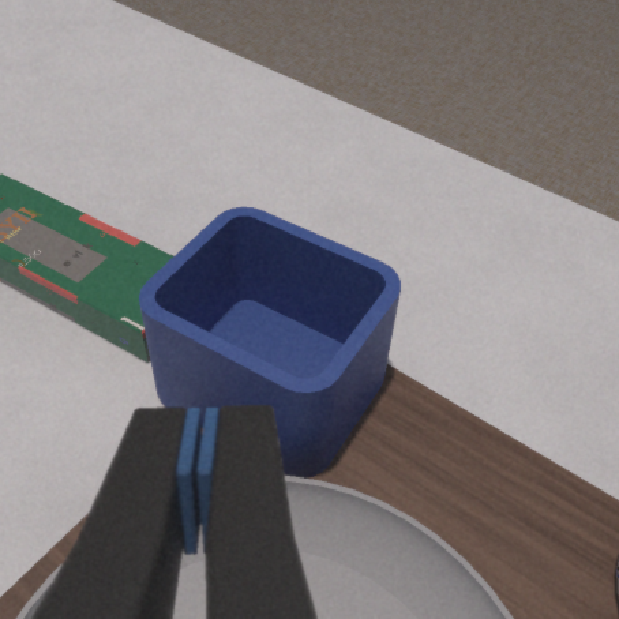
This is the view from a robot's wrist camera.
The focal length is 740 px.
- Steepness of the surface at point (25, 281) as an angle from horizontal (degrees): 90
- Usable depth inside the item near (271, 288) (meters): 0.052
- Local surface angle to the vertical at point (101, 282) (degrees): 90
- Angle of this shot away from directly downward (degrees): 42
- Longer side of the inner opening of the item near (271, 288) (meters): 0.072
